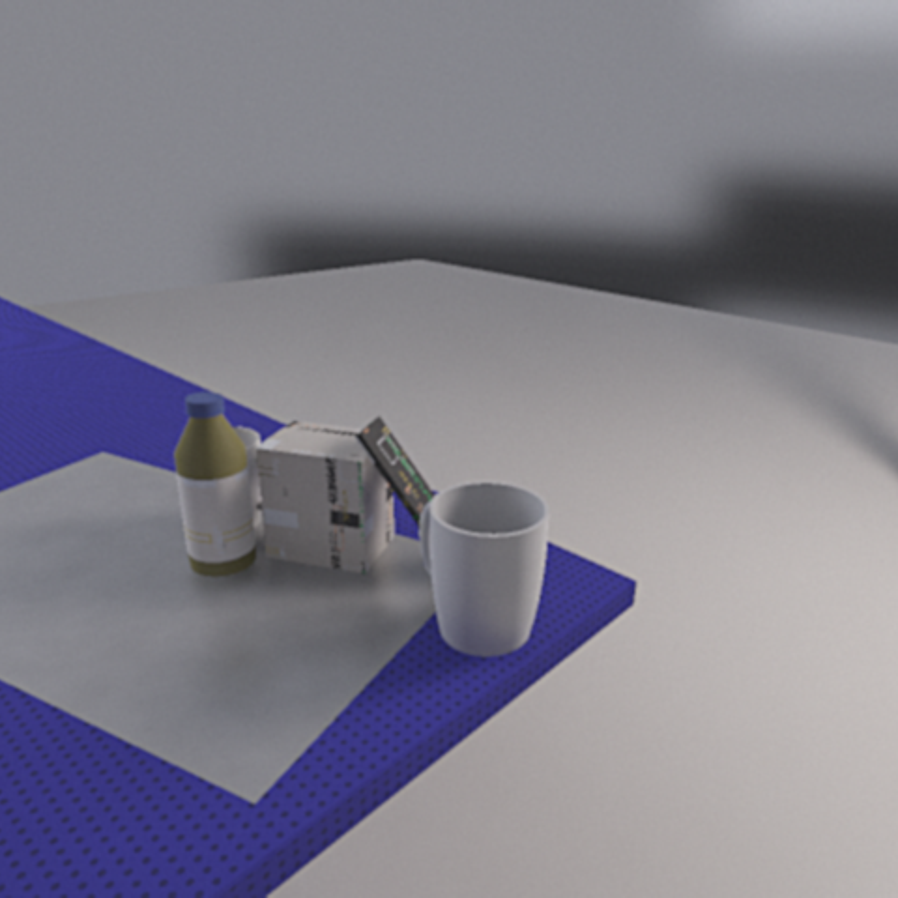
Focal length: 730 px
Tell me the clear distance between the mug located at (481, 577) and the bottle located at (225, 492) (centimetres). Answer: 16.2 centimetres
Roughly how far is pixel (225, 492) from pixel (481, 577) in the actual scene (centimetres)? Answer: 24.7 centimetres
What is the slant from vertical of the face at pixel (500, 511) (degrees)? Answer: 1°
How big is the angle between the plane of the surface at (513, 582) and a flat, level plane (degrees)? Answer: 87°
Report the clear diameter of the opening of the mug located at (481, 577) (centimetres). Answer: 8.4 centimetres
